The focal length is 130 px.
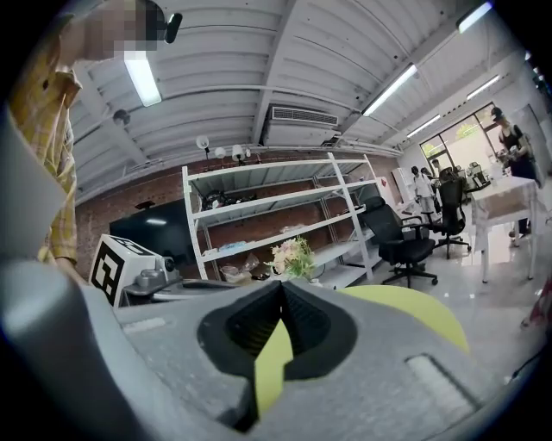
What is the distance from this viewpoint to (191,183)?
1.33 metres

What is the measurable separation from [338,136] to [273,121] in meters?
1.59

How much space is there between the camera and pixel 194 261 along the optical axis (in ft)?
4.87

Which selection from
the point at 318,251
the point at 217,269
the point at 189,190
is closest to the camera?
the point at 189,190

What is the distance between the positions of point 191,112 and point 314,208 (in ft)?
8.33

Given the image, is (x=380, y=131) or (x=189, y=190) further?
(x=380, y=131)

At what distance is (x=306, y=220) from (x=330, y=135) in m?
1.85

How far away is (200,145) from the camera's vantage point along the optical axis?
1.43 meters

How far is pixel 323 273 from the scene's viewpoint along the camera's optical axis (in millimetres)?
2089

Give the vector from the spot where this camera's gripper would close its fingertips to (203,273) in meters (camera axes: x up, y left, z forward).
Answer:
(-0.495, 0.727, 1.018)

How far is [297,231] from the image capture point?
1.49 m

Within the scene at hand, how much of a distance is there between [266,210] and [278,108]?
1580 mm

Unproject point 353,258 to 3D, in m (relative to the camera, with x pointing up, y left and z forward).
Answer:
(-0.802, -1.439, 2.286)

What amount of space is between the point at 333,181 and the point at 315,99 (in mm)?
1645

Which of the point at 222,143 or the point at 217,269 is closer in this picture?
the point at 217,269

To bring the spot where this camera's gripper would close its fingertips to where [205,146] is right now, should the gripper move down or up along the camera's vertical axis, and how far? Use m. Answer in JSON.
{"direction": "up", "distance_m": 0.957}

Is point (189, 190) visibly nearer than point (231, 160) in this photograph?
Yes

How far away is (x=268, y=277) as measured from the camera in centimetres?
145.9

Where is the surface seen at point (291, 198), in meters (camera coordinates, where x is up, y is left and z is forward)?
(0.234, -0.165, 1.613)

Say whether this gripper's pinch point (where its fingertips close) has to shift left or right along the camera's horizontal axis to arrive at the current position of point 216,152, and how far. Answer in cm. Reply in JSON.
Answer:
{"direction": "left", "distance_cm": 78.6}

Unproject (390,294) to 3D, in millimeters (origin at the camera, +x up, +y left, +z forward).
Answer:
(-284, -412, 357)

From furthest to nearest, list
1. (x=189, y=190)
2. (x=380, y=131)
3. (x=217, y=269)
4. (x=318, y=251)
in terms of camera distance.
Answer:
(x=380, y=131), (x=318, y=251), (x=217, y=269), (x=189, y=190)

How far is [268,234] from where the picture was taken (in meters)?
2.11

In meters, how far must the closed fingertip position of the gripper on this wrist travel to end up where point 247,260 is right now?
1.48

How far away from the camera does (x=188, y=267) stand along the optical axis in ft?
5.09

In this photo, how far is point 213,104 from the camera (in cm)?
140.0

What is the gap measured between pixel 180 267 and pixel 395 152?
22.671 ft
